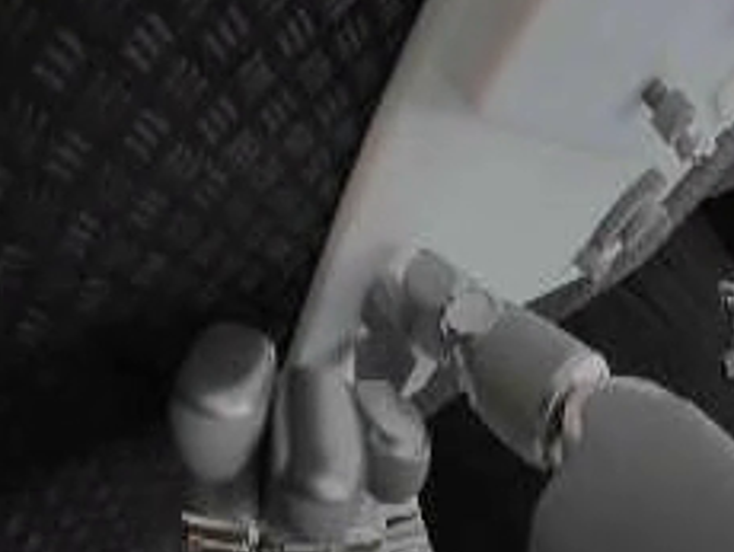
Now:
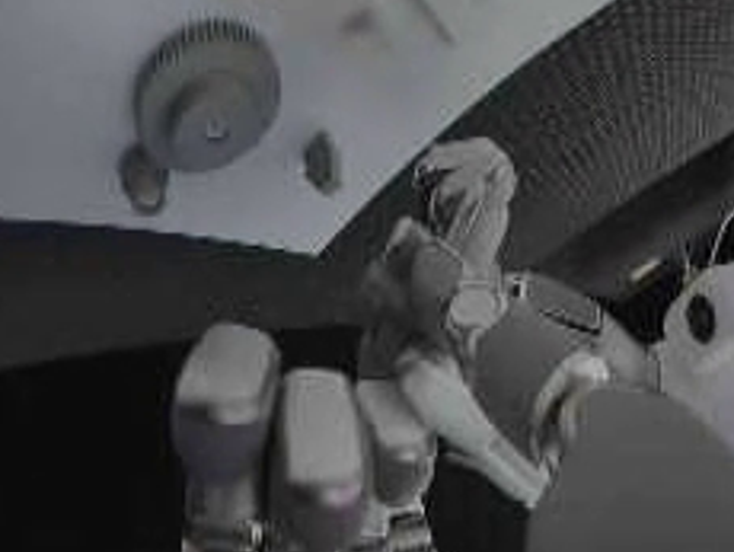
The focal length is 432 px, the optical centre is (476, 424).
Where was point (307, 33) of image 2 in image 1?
[668, 159]
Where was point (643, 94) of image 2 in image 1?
out of view
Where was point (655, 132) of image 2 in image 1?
out of view
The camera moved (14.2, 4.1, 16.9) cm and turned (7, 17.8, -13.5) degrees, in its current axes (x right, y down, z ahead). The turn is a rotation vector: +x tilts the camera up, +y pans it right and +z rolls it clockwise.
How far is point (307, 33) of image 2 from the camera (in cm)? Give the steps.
Match in image 1: (668, 159)
Lens distortion: too large to triangulate
Estimated depth ≈ 14.3 cm
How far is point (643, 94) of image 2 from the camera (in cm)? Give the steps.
Match in image 1: out of view, so can't triangulate
Estimated depth ≈ 32.2 cm
